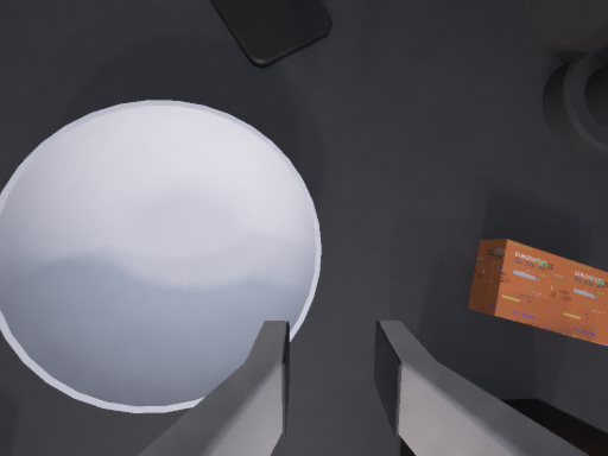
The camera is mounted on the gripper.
What's the depth to the bowl at [152, 253]? [m] Number only. 0.175
Estimate the distance from the camera to the spot at pixel [133, 369]. [m] Number only. 0.152
Is distance camera to the box at [540, 290] smaller than 0.1 m? No
